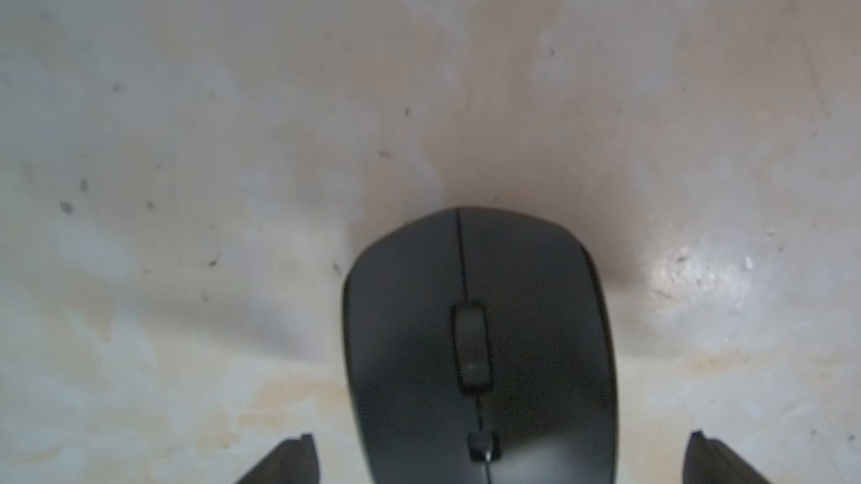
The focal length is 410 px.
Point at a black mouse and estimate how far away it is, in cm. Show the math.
Pixel: (476, 327)
Opposite edges: (353, 407), (615, 370)
Span in pixels = sqrt((615 - 353)^2 + (407 - 370)^2) = 265 px
Physical span ≈ 5.5 cm
Distance from the camera = focal length * physical span / span in pixels = 410 * 5.5 / 265 = 8.5 cm
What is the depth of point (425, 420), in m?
0.083
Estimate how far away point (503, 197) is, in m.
0.088
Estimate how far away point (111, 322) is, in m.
0.101
